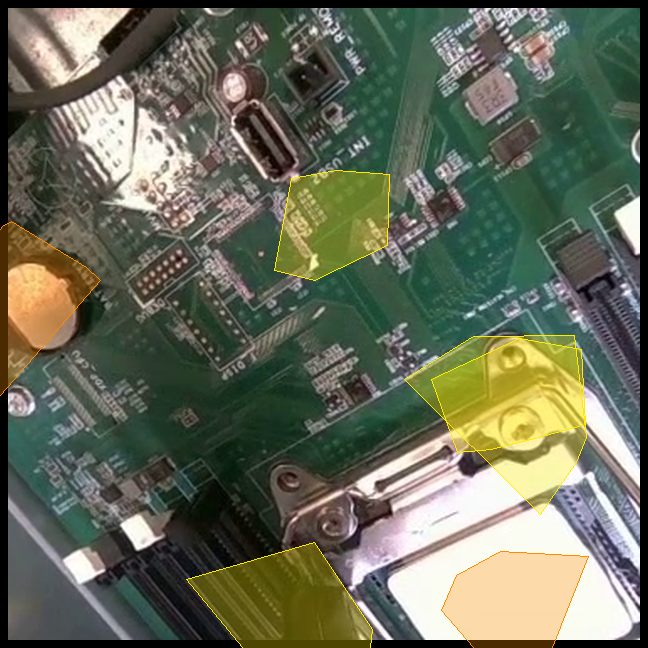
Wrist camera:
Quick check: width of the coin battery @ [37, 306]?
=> I'd estimate 0.8 inches.
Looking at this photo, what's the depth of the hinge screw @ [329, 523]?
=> Close to 5.9 inches.
